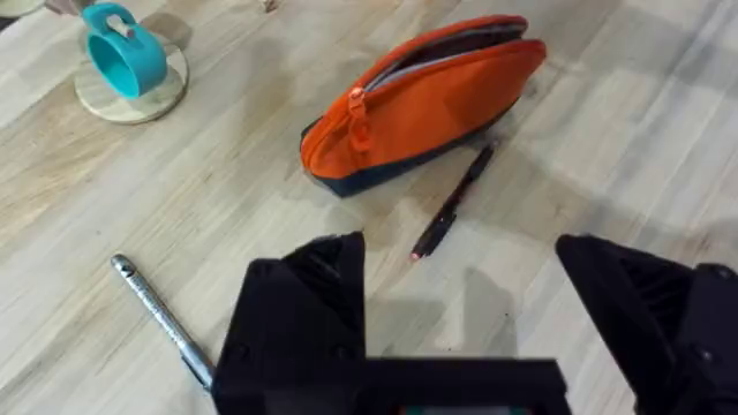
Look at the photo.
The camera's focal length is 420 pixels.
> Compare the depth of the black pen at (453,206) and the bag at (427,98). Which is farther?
It would be the black pen.
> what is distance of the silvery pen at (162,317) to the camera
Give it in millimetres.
The depth is 337 millimetres.
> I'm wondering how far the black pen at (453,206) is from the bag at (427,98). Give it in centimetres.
Close to 10.4 centimetres.
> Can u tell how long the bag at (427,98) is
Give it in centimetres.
Maybe 21.9 centimetres.
